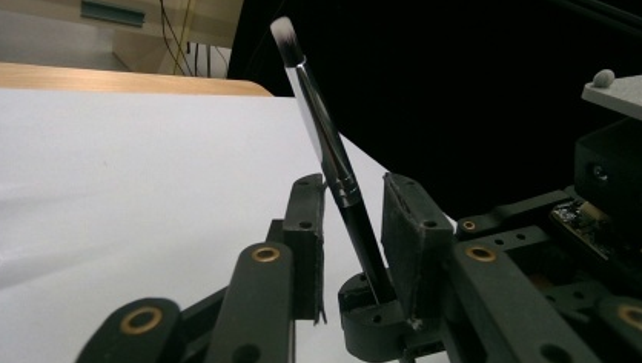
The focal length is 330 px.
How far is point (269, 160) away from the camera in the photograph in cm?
39.1

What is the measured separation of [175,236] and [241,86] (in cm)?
41.1

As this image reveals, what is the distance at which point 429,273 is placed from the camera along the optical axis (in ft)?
0.253

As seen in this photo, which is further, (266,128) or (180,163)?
(266,128)

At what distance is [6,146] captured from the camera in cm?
24.8

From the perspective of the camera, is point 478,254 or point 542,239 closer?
point 478,254

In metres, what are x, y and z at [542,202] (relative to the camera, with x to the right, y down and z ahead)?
(0.100, 0.009, 0.149)

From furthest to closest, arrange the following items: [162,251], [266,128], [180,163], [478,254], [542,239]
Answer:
1. [266,128]
2. [180,163]
3. [162,251]
4. [542,239]
5. [478,254]

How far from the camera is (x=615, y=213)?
122mm

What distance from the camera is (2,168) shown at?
0.231 meters

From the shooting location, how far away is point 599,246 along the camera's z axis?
0.123 meters

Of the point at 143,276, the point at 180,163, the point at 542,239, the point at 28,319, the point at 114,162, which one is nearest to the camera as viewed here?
the point at 542,239

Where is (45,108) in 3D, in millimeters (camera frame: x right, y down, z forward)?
(-250, -66, 299)

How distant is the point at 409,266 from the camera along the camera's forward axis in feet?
0.268

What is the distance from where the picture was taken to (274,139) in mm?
438

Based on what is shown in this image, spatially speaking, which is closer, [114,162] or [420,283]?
[420,283]

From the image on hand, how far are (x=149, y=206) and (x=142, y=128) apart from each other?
0.119 meters

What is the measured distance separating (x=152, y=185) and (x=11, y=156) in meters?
0.096

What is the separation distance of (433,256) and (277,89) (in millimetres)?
1566

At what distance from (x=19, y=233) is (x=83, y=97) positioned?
0.189 meters

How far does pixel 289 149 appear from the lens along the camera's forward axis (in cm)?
43.3

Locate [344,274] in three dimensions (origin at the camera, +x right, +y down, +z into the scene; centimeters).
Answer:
(2.1, 8.0, 28.9)

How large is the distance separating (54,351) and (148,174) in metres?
0.156
